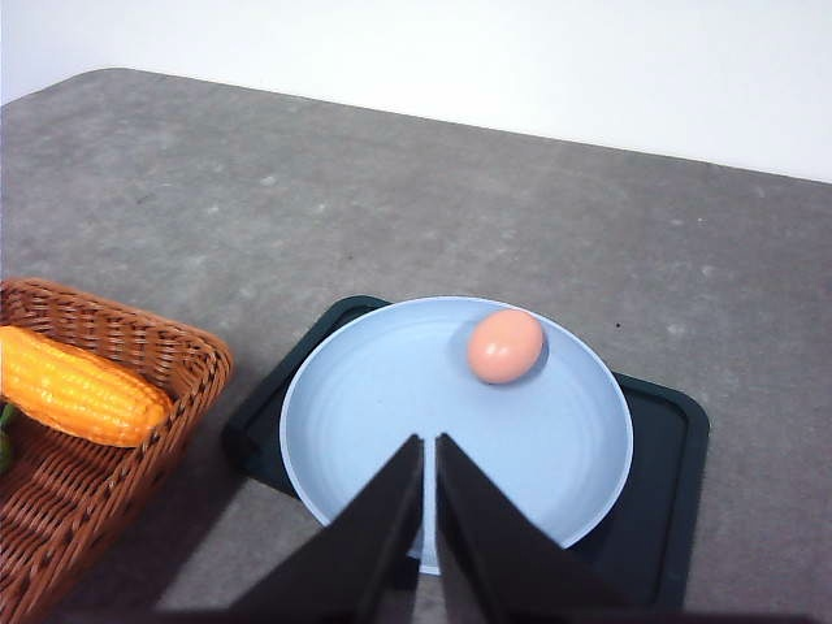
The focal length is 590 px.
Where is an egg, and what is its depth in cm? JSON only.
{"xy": [507, 341], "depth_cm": 36.4}
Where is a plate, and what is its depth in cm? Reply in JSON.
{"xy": [547, 434], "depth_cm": 35.4}
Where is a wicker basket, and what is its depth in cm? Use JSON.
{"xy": [70, 490], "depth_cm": 32.6}
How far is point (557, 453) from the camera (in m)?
0.344
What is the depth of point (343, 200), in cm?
57.9
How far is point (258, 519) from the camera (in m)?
0.325
